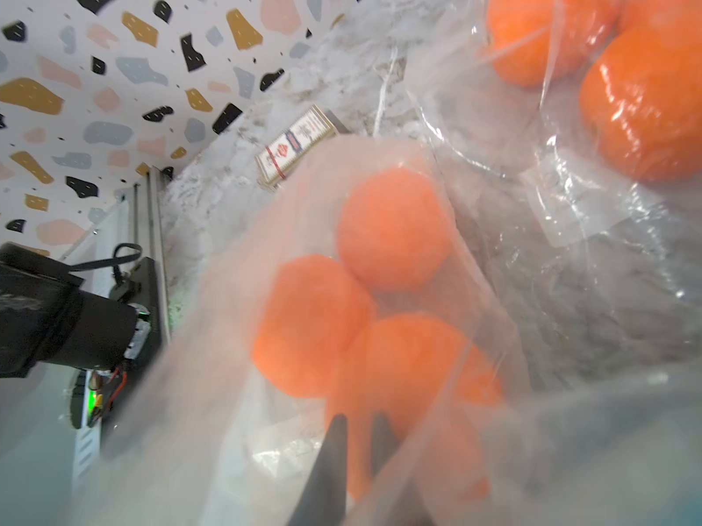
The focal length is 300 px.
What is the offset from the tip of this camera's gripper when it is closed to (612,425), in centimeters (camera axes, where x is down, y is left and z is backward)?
(1.8, -11.4, -3.4)

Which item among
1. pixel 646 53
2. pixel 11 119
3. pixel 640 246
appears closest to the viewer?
pixel 646 53

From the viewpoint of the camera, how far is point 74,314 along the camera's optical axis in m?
0.263

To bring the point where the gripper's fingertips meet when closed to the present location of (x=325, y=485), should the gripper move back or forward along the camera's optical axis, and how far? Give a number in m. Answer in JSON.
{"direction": "back", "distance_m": 0.029}

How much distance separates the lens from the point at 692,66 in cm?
11.1

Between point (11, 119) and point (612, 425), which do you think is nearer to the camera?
point (612, 425)

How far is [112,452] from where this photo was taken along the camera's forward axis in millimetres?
266

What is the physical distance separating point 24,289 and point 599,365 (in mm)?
371

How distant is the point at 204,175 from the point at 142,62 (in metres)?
0.180

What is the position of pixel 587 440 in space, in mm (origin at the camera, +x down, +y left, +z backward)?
(75, -108, -131)

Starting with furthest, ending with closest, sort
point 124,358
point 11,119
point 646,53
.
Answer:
point 11,119
point 124,358
point 646,53

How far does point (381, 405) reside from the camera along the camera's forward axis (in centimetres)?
11.5

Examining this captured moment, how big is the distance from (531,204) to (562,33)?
85 millimetres

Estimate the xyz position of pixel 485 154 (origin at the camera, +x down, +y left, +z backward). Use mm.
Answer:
(-76, -101, -218)

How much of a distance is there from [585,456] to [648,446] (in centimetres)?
2.4

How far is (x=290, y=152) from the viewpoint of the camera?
0.305m

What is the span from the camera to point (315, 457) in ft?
0.609

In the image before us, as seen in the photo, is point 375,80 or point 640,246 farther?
point 375,80

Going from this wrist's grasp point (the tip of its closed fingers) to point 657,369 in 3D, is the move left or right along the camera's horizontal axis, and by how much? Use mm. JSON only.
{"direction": "right", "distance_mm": 136}

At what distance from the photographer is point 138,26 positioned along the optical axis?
40.6 centimetres

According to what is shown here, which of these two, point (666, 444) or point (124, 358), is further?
point (124, 358)

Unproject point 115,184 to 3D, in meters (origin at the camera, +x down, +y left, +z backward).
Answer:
(-0.124, 0.397, -0.510)

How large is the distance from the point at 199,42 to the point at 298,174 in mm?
317

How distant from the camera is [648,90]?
11.8 cm

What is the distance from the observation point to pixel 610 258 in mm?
155

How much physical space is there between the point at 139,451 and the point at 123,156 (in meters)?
0.435

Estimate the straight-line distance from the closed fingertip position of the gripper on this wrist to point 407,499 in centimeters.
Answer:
3.4
